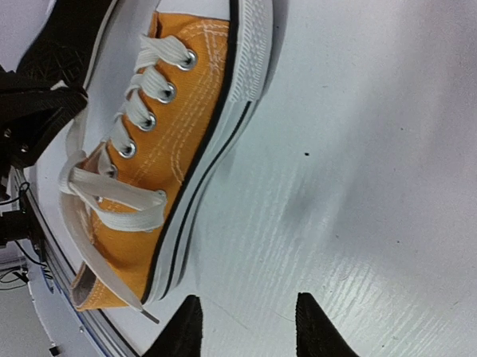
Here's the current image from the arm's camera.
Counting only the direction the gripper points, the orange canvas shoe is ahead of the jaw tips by 4.0 centimeters.
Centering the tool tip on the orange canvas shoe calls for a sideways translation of 5.8 centimeters to the left.
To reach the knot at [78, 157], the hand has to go left.
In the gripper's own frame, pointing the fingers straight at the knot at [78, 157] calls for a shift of 9.3 centimeters to the left and 3.5 centimeters up.
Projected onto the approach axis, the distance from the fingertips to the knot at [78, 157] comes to 5.5 centimeters.
